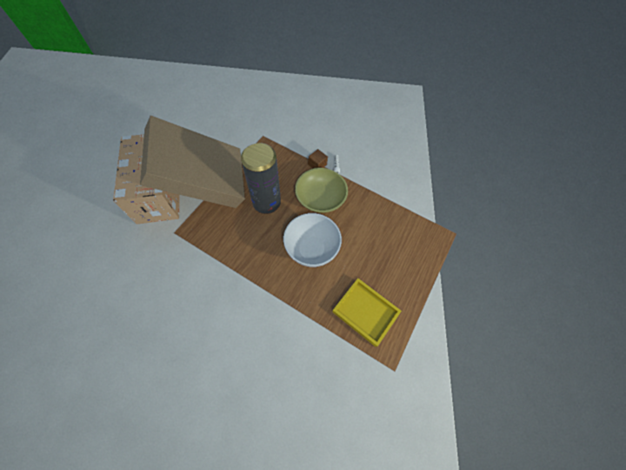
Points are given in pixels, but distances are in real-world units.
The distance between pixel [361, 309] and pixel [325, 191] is 9.1 inches.
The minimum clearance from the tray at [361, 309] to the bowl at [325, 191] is 5.0 inches.
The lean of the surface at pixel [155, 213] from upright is 0 deg.
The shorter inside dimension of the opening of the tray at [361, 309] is 2.3 inches.
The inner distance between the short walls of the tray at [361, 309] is 3.0 inches.
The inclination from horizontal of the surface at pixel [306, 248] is 0 deg.
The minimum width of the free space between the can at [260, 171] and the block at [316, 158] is 3.6 inches.
